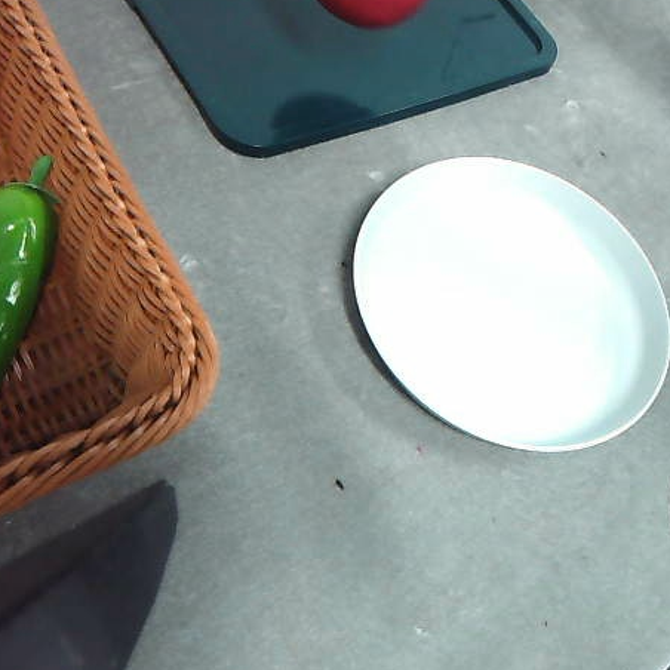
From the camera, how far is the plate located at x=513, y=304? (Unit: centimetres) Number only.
38.6
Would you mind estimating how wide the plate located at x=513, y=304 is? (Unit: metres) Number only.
0.186
